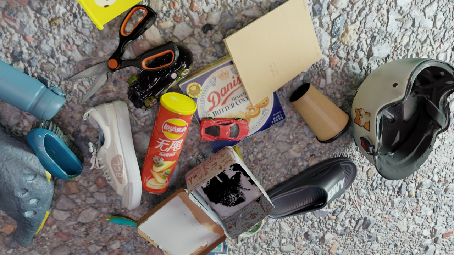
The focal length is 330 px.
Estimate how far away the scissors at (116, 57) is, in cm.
62.5
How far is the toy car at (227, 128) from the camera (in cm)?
68.1
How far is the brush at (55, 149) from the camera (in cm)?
63.0
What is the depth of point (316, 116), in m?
0.693
